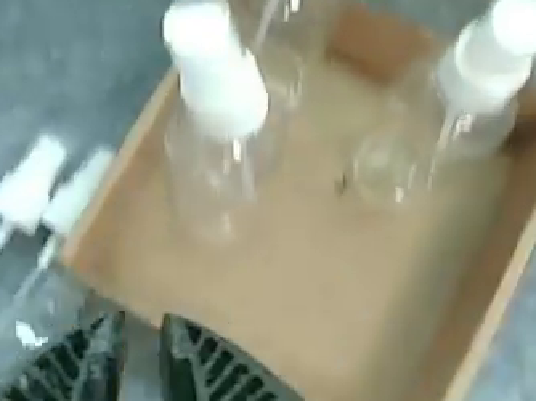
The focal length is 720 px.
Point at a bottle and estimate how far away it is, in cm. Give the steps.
Pixel: (453, 106)
Endpoints: (428, 60), (501, 145)
Size in the image = √((501 − 428)² + (145 − 60)²) = 112 px
Physical size ≈ 3.8 cm
Distance = focal length × physical size ÷ size in the image = 720 × 3.8 ÷ 112 = 24.4 cm
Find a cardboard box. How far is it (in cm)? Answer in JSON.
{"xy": [374, 308], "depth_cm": 29.9}
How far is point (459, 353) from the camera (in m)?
0.262
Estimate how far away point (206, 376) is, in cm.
11.6
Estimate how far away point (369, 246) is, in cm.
30.6
